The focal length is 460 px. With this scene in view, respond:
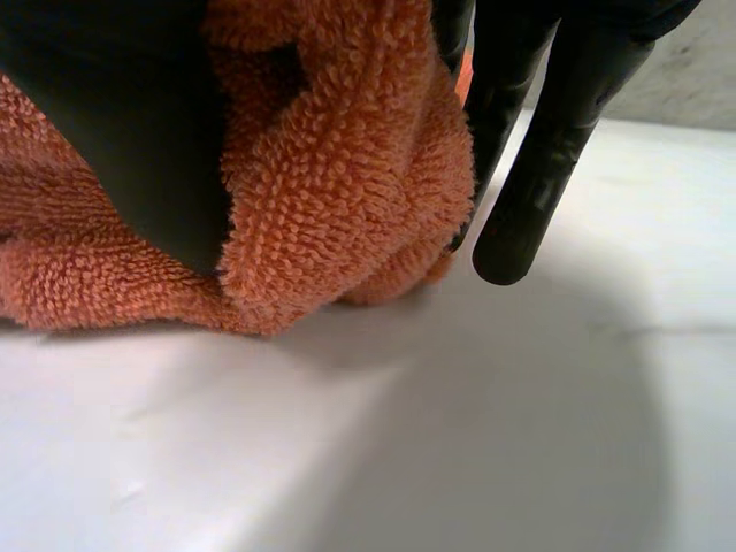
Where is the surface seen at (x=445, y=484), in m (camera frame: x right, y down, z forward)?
(0.014, 0.037, 0.078)

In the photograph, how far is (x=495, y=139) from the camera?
137mm

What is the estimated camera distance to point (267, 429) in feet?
0.288

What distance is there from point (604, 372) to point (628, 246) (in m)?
0.089

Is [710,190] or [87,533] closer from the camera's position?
[87,533]

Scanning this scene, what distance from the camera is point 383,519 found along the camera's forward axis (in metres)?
0.072

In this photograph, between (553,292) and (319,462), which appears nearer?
(319,462)

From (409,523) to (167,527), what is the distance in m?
0.038

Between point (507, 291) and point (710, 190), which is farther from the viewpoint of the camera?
point (710, 190)

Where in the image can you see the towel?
(345, 173)

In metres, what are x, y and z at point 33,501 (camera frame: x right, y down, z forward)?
(-0.055, 0.038, 0.074)

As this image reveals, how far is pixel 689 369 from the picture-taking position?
109mm

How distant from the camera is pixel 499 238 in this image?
0.120 metres

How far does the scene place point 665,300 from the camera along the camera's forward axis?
13.9 centimetres

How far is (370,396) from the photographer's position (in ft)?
0.317

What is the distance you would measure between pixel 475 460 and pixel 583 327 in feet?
0.199

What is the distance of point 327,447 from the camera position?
0.275 feet
